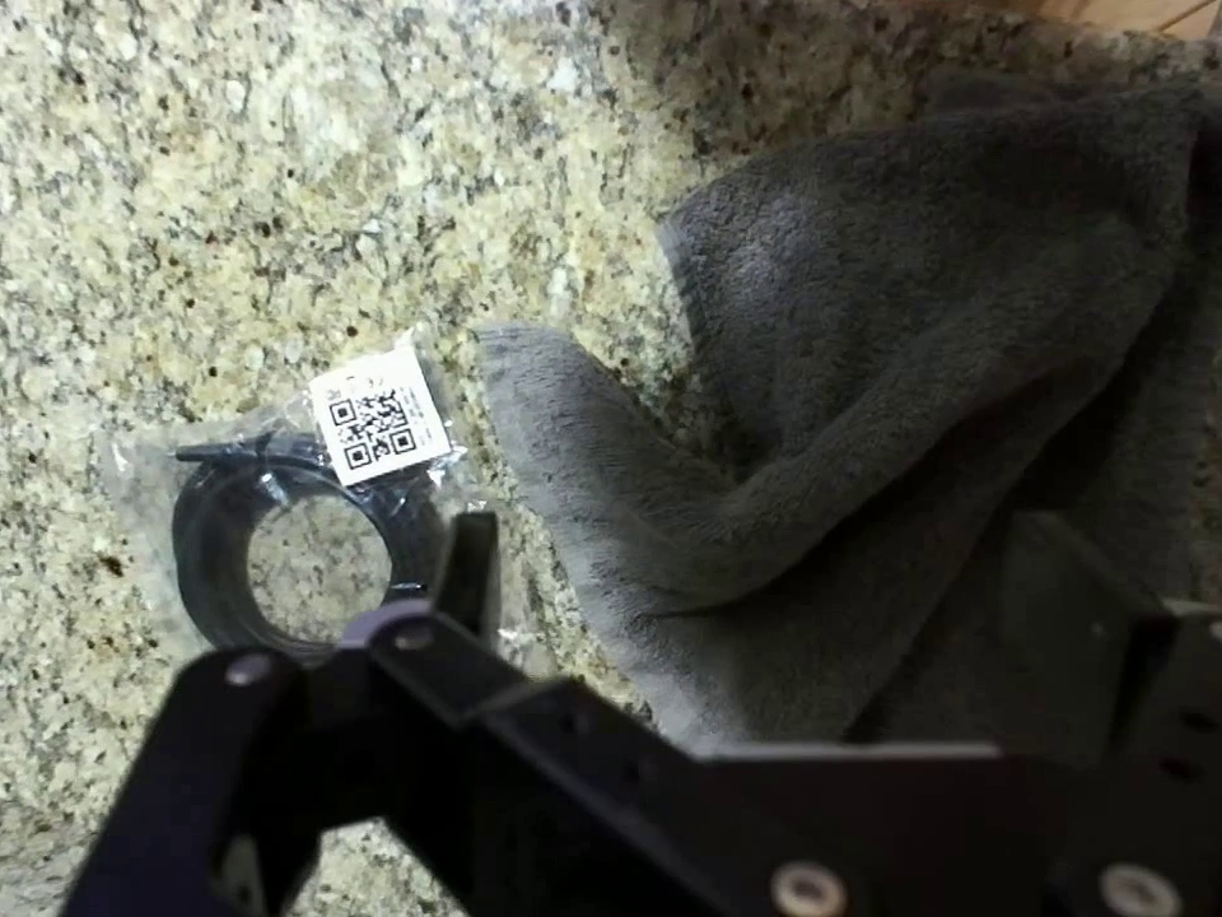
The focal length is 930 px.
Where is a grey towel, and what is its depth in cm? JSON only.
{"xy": [954, 271], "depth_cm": 35.8}
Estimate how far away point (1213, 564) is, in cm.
38.3
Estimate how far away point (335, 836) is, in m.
0.496
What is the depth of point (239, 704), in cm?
10.1
